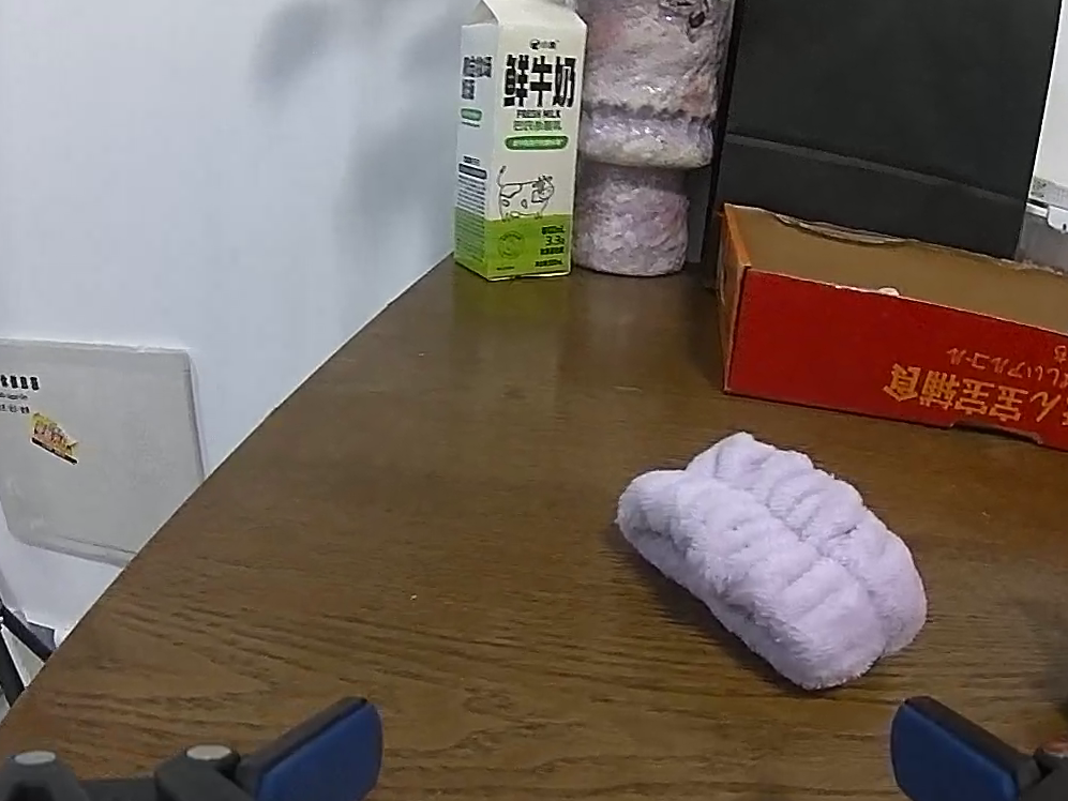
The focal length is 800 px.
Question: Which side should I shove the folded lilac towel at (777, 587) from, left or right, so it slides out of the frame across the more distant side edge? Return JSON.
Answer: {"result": "right"}

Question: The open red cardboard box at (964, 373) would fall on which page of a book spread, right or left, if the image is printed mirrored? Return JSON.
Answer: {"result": "left"}

